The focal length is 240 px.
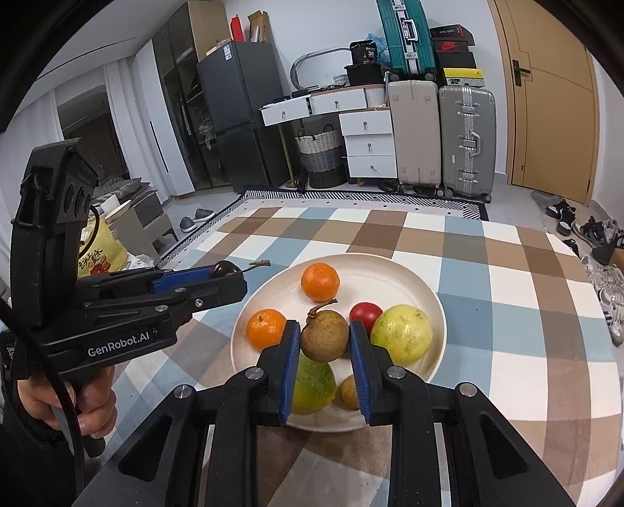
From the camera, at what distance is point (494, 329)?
213mm

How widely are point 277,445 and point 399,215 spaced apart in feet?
1.36

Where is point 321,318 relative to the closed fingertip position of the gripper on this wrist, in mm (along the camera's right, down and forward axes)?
(-2, -9, 2)

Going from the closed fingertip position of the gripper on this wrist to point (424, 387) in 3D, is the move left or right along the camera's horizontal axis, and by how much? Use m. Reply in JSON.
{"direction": "right", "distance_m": 0.033}

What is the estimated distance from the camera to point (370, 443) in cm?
16.2

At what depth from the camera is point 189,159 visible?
261.8cm

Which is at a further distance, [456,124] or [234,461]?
[456,124]

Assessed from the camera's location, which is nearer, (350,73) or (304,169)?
(350,73)

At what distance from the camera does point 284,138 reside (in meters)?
1.94

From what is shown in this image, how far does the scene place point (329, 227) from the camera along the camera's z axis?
1.464 feet

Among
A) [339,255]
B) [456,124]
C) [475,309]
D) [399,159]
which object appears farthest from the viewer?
[399,159]

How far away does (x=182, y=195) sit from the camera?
3.20 meters

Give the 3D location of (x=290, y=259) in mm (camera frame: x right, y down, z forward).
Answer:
(-54, -16, 389)

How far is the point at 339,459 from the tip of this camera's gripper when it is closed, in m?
0.13

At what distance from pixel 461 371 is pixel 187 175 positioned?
3612mm

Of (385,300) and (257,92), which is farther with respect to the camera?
(257,92)

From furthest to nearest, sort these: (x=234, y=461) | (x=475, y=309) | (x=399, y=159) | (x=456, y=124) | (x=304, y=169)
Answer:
(x=304, y=169)
(x=399, y=159)
(x=456, y=124)
(x=475, y=309)
(x=234, y=461)

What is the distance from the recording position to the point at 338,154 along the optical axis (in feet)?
6.31

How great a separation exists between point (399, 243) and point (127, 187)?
199.1 centimetres

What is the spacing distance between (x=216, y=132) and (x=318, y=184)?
1278 mm

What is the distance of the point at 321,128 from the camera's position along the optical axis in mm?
1850

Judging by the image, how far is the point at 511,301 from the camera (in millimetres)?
233

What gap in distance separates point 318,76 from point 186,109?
170.1cm

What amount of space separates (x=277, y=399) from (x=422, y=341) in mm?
150

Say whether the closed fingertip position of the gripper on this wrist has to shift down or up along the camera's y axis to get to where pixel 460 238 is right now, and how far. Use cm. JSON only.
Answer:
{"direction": "up", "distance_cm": 8.9}

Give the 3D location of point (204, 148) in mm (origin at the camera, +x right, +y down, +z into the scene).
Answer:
(-1453, -1492, 2396)

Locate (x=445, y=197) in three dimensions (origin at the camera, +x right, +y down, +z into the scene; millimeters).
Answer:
(922, -548, 1591)
